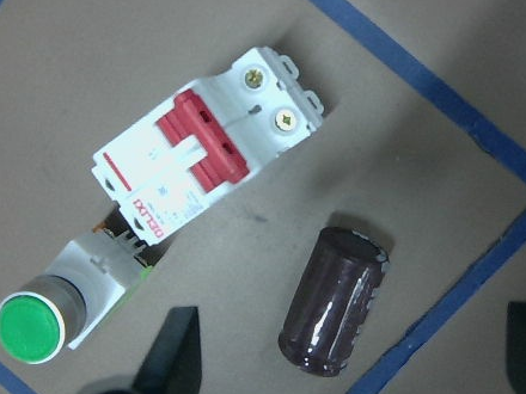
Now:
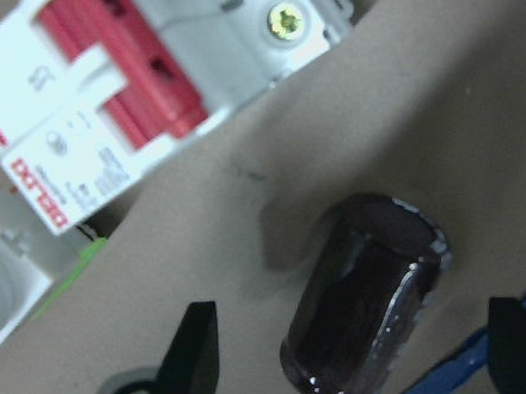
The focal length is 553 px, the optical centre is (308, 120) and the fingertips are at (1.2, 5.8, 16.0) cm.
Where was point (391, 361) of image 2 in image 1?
[353, 337]
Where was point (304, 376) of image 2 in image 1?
[297, 351]
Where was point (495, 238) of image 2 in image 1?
[419, 256]
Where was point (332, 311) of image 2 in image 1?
[315, 302]
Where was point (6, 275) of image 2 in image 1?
[94, 286]
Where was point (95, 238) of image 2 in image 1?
[146, 266]
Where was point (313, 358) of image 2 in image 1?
[303, 336]
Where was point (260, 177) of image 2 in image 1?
[263, 219]
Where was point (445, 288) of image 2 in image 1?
[388, 292]
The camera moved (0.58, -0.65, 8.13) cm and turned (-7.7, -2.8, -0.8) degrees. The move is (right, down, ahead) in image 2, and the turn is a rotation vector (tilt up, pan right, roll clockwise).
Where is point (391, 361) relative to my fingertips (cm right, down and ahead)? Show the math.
In image 1: (353, 337)
Lens distortion: small
Corrected for the turn = (353, 337) rotated by (7.7, 2.8, 0.8) degrees = (375, 257)
Shift in y = 257 - 361 = -104 px
Pixels from centre = 257 - 120 = 137 px
Depth = (focal length * move down - pixels from centre * move ahead) / shift = (553 * (-0.65) - 137 * 8.13) / (-104) = (-359.45 - 1113.81) / (-104) = -1473.26 / (-104) = 14.2 cm
Right of the camera = (x - centre x) * depth / focal length = (391 - 308) * 14.2 / 553 = 2.1 cm
Down from the camera = (y - centre y) * depth / focal length = (361 - 120) * 14.2 / 553 = 6.2 cm
Offset = (right, down, depth) - fingertips = (2.1, 6.2, 14.2) - (1.2, 5.8, 16.0) = (0.9, 0.4, -1.8) cm
Would closing now pinch that exact spot? yes
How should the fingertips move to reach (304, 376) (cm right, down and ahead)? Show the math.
In image 1: (297, 351)
Lens distortion: small
Corrected for the turn = (297, 351) rotated by (7.7, 2.8, 0.8) degrees = (321, 268)
Shift in y = 268 - 376 = -108 px
Pixels from centre = 268 - 120 = 148 px
Depth = (focal length * move down - pixels from centre * move ahead) / shift = (553 * (-0.65) - 148 * 8.13) / (-108) = (-359.45 - 1203.24) / (-108) = -1562.69 / (-108) = 14.5 cm
Right of the camera = (x - centre x) * depth / focal length = (304 - 308) * 14.5 / 553 = -0.1 cm
Down from the camera = (y - centre y) * depth / focal length = (376 - 120) * 14.5 / 553 = 6.7 cm
Offset = (right, down, depth) - fingertips = (-0.1, 6.7, 14.5) - (1.2, 5.8, 16.0) = (-1.3, 0.9, -1.5) cm
Would closing now pinch that exact spot? yes
